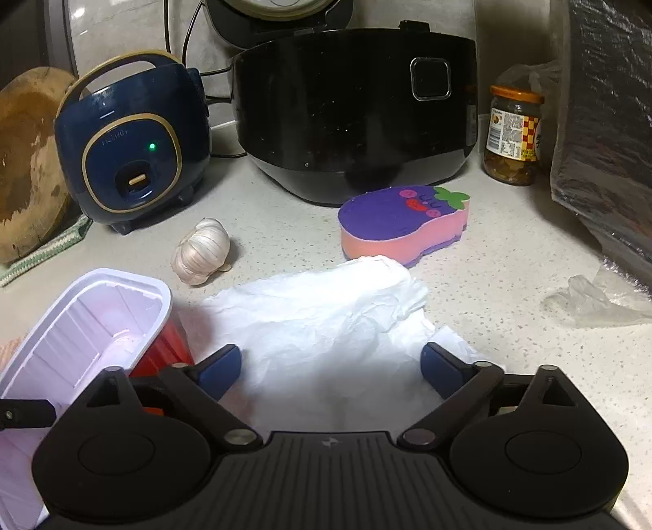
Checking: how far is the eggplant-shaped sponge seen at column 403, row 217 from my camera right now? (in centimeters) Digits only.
20.8
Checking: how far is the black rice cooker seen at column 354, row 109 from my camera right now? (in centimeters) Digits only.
21.9
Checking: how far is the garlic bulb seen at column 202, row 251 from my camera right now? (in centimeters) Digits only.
21.2
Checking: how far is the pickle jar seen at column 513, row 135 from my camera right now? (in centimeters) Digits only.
26.1
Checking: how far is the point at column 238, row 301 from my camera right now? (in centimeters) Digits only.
17.1
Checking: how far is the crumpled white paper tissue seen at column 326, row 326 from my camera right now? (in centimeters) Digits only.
14.7
